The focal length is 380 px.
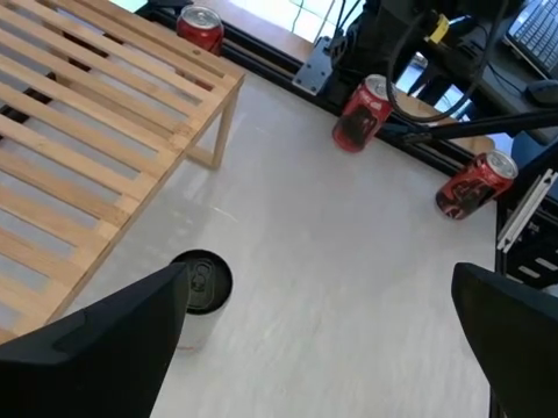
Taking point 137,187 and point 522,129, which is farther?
point 522,129

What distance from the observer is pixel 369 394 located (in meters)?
0.444

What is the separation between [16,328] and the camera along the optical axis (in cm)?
23.4

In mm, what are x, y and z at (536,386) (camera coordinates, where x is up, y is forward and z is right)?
(-36, 74, 52)

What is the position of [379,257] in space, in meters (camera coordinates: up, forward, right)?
(-0.071, 0.552, 0.148)

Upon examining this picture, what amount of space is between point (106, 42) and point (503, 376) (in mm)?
423

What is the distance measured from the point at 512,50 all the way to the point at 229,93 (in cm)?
80.8

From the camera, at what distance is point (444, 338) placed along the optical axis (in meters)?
0.513

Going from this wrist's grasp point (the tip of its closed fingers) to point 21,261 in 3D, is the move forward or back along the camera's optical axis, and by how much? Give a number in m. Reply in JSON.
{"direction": "forward", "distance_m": 0.143}

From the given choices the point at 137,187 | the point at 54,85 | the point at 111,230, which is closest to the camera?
the point at 111,230

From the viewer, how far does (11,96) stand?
1.031 ft

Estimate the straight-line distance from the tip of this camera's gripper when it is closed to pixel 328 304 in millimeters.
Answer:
397

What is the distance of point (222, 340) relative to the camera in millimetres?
428

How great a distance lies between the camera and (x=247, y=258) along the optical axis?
0.489 m

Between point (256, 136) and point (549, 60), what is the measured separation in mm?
758

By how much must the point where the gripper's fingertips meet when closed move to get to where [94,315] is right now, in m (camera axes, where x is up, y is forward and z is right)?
(0.000, -0.037, -0.047)

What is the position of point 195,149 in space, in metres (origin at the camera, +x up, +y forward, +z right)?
(0.086, 0.545, -0.120)

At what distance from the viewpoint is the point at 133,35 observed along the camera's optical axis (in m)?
0.396

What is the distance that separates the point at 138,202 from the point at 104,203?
1.00 inches

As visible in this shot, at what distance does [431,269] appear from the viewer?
1.863 feet

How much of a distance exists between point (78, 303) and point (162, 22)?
51.3cm

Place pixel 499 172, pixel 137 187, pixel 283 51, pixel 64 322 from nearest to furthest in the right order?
pixel 64 322
pixel 137 187
pixel 499 172
pixel 283 51

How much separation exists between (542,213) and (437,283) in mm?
312

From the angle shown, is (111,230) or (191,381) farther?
(191,381)

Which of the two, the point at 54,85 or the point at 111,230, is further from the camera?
the point at 54,85

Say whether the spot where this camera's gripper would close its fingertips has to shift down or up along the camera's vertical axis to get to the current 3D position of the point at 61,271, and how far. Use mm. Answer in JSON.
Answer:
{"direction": "down", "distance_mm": 22}

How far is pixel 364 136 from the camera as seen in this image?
2.009ft
